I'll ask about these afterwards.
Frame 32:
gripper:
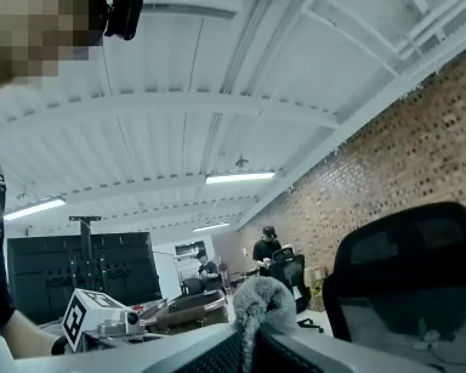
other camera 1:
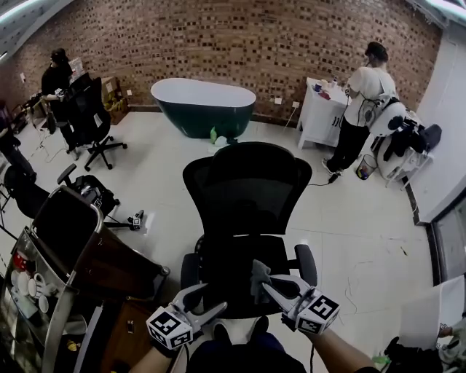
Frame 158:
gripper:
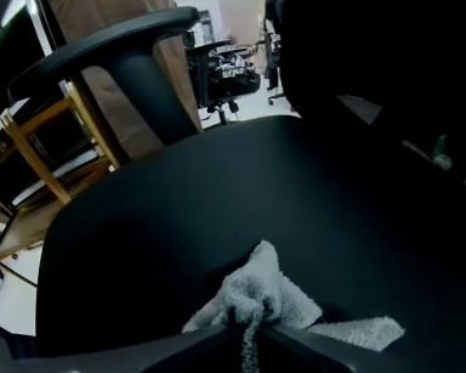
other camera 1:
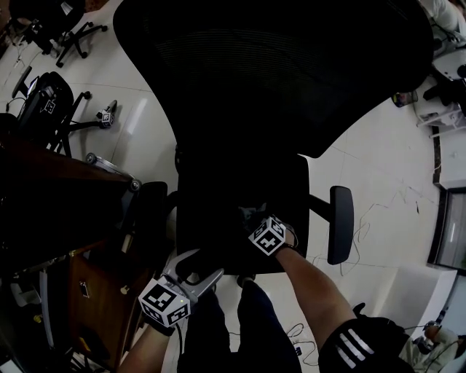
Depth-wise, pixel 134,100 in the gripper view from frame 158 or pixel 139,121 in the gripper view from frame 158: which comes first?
pixel 134,100 in the gripper view from frame 158

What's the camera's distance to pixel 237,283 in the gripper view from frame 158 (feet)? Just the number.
0.3

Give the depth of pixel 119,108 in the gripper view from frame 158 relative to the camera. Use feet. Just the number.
1.8

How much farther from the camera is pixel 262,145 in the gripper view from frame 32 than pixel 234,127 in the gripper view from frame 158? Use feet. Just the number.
8.6

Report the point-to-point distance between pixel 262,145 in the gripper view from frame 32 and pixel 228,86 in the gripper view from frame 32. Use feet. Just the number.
3.9

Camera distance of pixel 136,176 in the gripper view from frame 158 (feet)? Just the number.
0.7

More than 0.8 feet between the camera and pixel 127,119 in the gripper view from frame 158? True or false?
true

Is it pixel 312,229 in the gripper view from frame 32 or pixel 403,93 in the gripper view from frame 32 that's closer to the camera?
pixel 403,93 in the gripper view from frame 32

